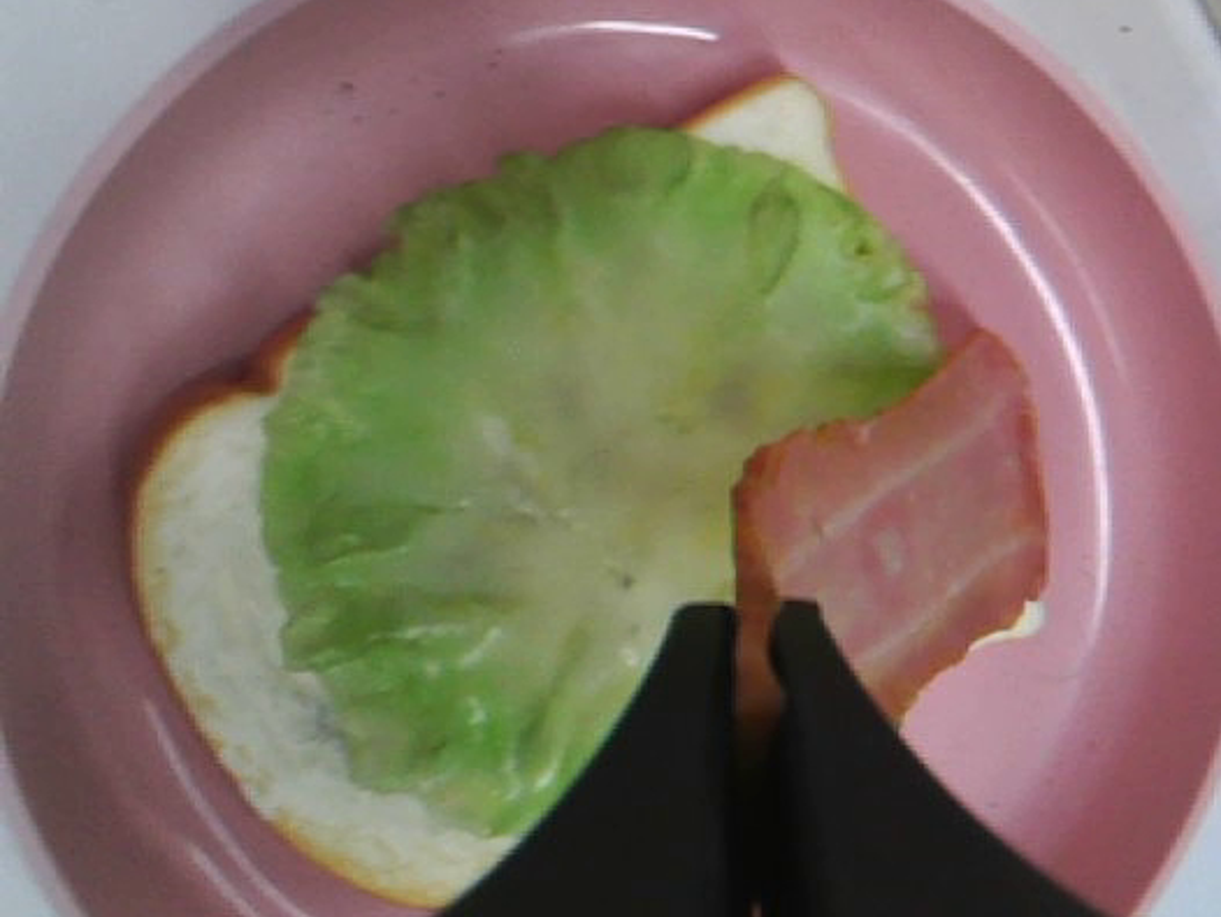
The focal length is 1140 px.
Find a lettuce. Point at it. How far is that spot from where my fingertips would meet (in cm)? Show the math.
Where the fingertips would meet: at (737, 684), depth ~ 12.1 cm
Lettuce: at (518, 416), depth ~ 17.2 cm
Forward = object depth - fingertip depth = 17.2 - 12.1 = 5.1 cm
Right of the fingertips ~ -3.3 cm
Down from the fingertips ~ -2.7 cm
Total distance = sqrt(forward**2 + right**2 + down**2) = sqrt(5.1**2 + (-3.3)**2 + (-2.7)**2) = 6.6 cm
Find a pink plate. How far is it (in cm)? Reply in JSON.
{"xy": [488, 33], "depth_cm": 18.1}
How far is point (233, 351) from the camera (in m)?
0.18
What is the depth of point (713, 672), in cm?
10.0
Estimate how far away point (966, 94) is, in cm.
20.1
